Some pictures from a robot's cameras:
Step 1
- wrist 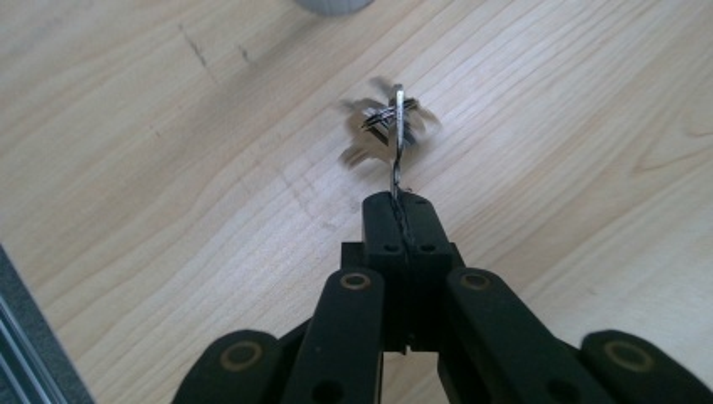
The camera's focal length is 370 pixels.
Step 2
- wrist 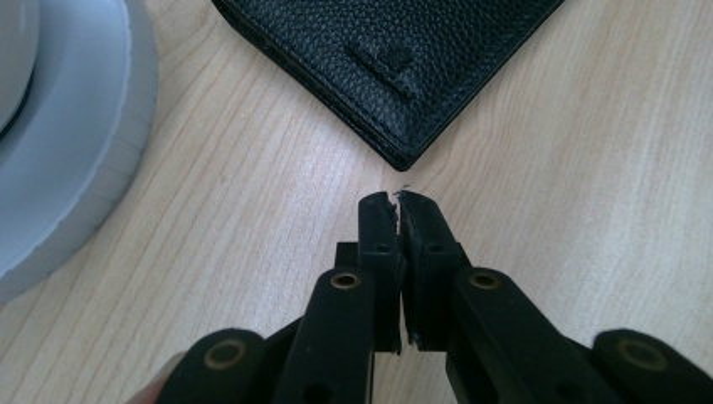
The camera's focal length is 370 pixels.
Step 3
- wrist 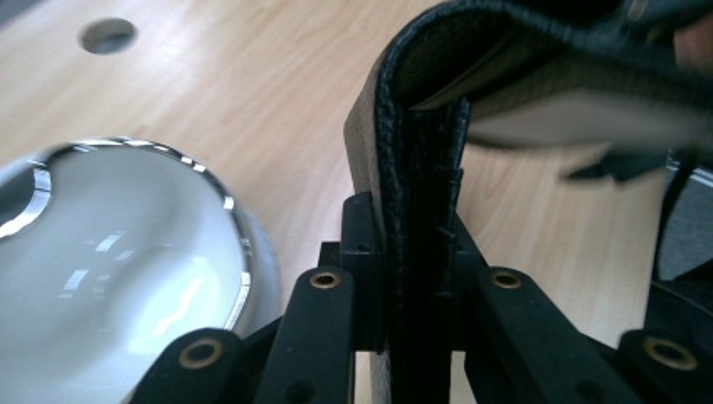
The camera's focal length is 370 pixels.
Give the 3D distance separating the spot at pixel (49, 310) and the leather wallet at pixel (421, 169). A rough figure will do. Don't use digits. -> Twenty-two centimetres
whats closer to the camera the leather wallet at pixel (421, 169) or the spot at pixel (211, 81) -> The leather wallet at pixel (421, 169)
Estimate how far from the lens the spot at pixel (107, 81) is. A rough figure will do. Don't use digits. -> Thirty-two centimetres
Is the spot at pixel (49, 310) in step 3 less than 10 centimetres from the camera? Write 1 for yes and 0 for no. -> 0
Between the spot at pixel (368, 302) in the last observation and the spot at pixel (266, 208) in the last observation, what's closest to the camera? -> The spot at pixel (368, 302) in the last observation
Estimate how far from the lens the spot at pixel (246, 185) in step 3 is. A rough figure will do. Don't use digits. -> Twenty-eight centimetres
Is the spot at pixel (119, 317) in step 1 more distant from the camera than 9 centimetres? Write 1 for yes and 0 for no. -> 1
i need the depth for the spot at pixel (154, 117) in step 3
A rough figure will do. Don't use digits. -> Thirty-one centimetres
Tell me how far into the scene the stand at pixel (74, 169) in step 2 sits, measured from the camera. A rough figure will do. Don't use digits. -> Twelve centimetres
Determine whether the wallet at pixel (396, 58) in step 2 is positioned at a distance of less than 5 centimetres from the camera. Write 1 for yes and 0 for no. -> 0
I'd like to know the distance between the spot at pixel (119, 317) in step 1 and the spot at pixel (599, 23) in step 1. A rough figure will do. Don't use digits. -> Twenty-eight centimetres
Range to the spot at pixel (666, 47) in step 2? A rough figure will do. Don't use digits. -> Fourteen centimetres
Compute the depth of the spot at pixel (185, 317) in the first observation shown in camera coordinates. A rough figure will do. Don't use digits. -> Eighteen centimetres
